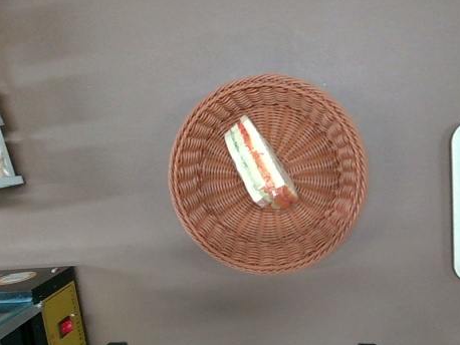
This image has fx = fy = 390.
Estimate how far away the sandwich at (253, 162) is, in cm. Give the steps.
True size: about 14.0 cm
Edges: (231, 126), (282, 207)
Size in pixels = sqrt((282 - 231)^2 + (207 - 126)^2) = 96 px
Depth = focal length * true size / size in pixels = 390 * 14.0 / 96 = 56.9 cm
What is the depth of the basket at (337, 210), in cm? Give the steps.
True size: about 29.1 cm
Edges: (198, 104), (338, 245)
Size in pixels = sqrt((338 - 198)^2 + (245 - 104)^2) = 199 px
Depth = focal length * true size / size in pixels = 390 * 29.1 / 199 = 57.0 cm
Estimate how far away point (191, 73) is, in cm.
59.9
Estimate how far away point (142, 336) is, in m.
0.691
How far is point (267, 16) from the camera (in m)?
0.581
